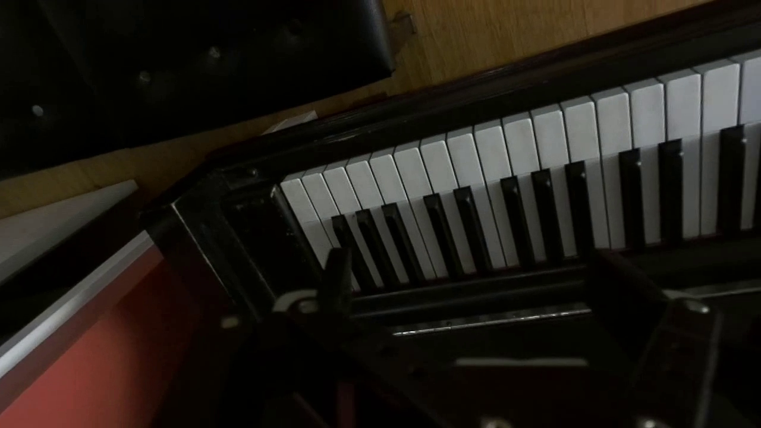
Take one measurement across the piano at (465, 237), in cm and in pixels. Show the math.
Real span ≈ 23.0 cm
Opposite edges: (447, 83), (476, 323)
Span in the image = √((476 − 447)² + (323 − 83)²) = 242 px
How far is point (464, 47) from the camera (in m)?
1.026
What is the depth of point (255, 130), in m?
1.212
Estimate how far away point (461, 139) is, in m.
0.364
